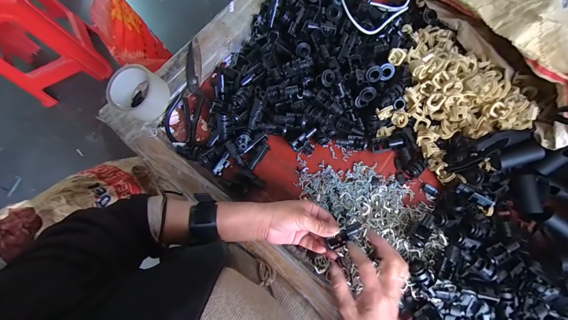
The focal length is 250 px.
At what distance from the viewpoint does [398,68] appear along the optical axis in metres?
0.416

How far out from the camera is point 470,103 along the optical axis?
0.398 m

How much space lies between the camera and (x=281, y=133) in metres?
0.433

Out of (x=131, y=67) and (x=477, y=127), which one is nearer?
(x=477, y=127)

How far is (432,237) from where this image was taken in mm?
391

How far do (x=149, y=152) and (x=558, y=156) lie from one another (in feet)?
2.188

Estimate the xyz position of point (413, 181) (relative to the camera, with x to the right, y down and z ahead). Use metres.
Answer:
(0.225, 0.037, 0.433)

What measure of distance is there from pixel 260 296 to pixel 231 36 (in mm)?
461

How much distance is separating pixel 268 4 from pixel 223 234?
43.9 centimetres

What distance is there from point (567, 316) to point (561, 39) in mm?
389

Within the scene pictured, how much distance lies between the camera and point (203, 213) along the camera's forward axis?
33.2 cm

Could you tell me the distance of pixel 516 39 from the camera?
35.8 centimetres

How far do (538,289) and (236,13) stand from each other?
2.278ft

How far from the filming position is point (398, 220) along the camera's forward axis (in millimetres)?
400

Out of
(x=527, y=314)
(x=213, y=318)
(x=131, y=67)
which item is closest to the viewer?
(x=213, y=318)

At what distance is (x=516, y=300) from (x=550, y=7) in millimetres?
417

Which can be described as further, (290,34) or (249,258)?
(290,34)

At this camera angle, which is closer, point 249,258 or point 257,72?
point 249,258

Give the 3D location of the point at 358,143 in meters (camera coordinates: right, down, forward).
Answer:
(0.135, -0.029, 0.451)

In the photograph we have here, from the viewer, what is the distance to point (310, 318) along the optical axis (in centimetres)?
34.3

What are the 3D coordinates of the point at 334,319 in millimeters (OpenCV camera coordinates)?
(73, 234, 367)

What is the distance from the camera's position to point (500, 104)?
0.377 meters

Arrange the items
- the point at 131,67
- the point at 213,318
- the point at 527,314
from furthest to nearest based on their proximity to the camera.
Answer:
the point at 131,67 → the point at 527,314 → the point at 213,318
